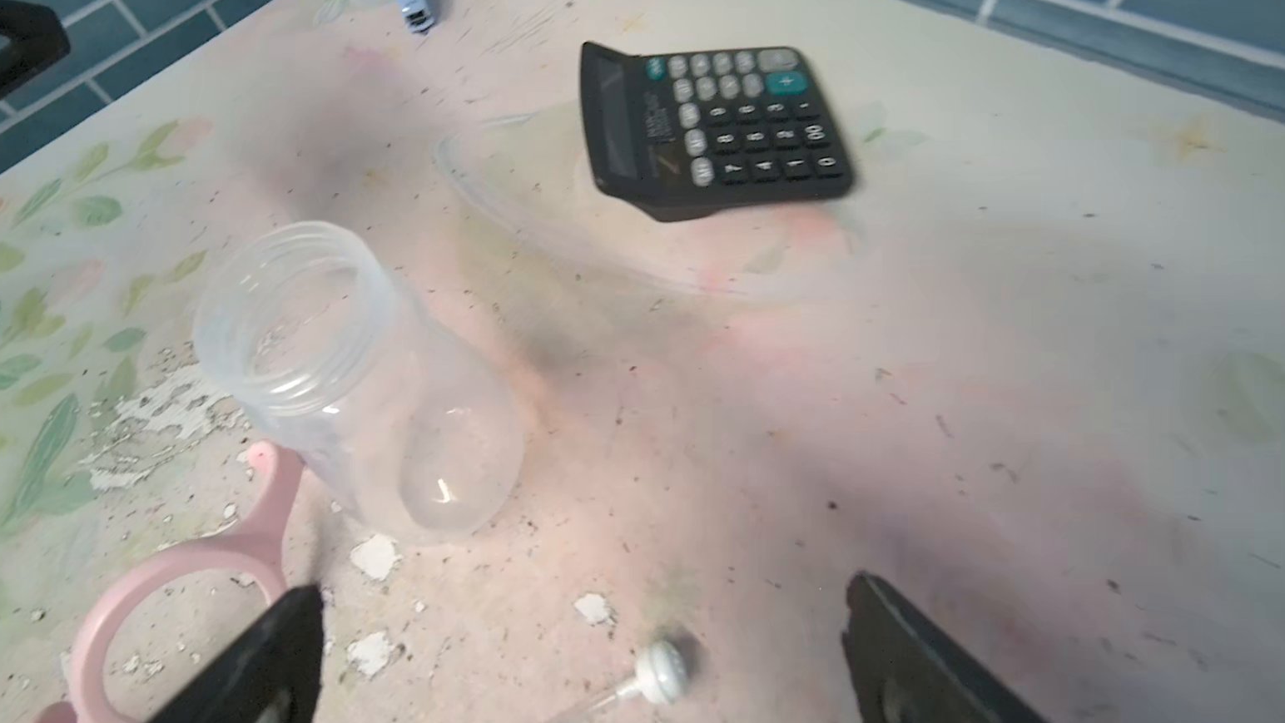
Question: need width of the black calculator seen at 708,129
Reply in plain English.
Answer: The real-world width of the black calculator seen at 708,129 is close to 14.5 centimetres.

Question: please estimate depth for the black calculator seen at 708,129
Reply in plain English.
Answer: In this image, the depth of the black calculator seen at 708,129 is roughly 32.6 centimetres.

